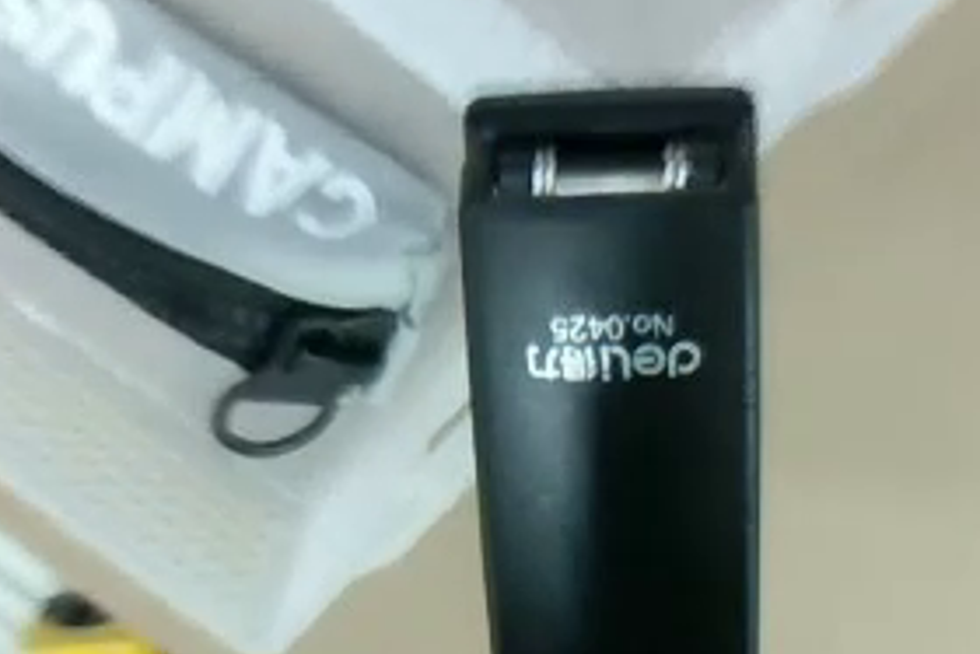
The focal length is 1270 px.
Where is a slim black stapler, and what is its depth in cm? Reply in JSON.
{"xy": [610, 522], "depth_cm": 11.6}
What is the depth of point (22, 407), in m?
0.43
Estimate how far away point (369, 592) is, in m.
0.52
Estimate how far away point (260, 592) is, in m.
0.46
